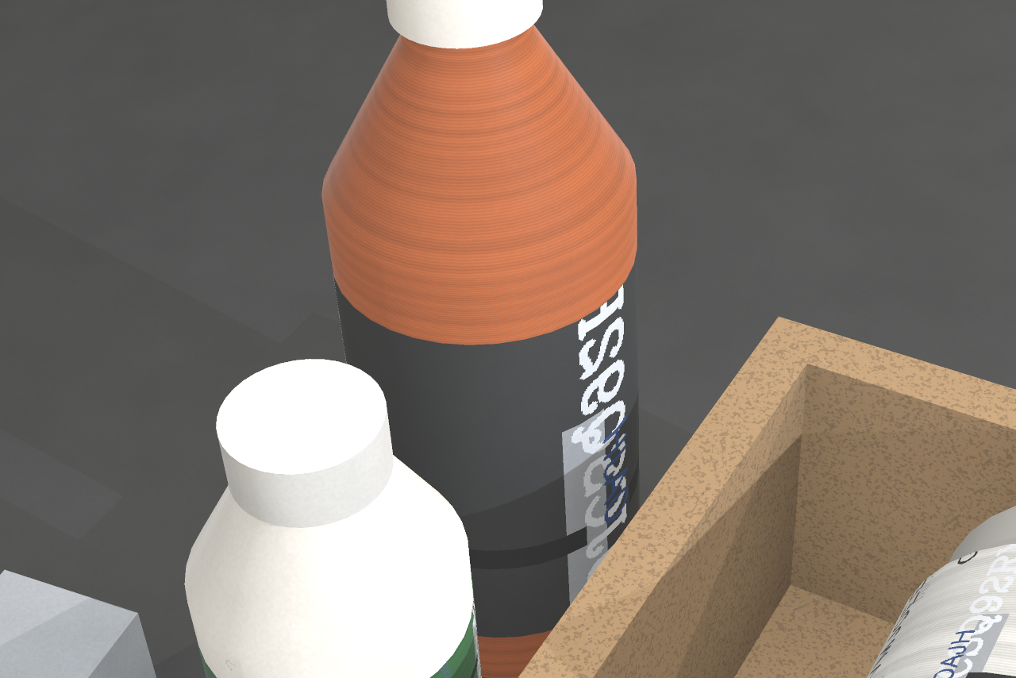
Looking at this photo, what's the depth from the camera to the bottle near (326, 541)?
About 30.5 centimeters
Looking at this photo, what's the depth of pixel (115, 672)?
About 39.2 centimeters
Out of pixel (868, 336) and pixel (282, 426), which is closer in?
Pixel (282, 426)
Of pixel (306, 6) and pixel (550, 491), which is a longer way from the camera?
Pixel (306, 6)
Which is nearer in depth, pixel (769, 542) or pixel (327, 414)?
Pixel (327, 414)
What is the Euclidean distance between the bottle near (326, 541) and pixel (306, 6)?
About 40.6 centimeters
